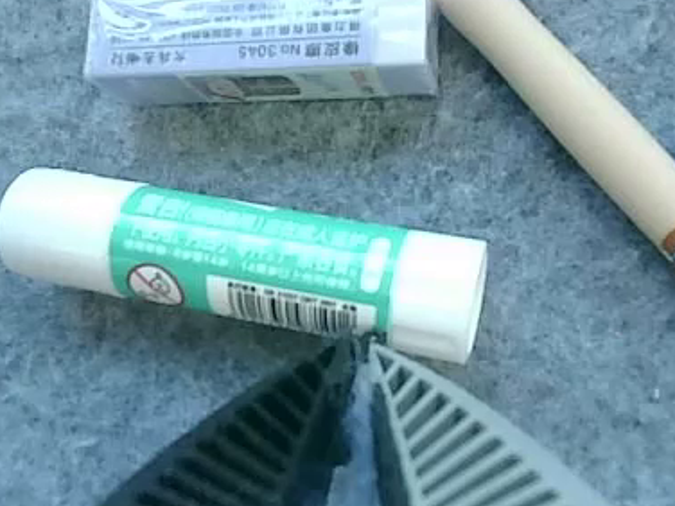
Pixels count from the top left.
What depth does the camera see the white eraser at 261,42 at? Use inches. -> Roughly 5 inches
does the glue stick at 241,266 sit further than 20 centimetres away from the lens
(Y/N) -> N
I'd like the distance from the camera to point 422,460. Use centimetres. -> Roughly 10 centimetres
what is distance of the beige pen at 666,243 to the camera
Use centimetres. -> Roughly 13 centimetres
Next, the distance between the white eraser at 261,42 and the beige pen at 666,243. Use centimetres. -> Roughly 7 centimetres
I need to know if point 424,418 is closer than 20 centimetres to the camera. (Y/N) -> Y
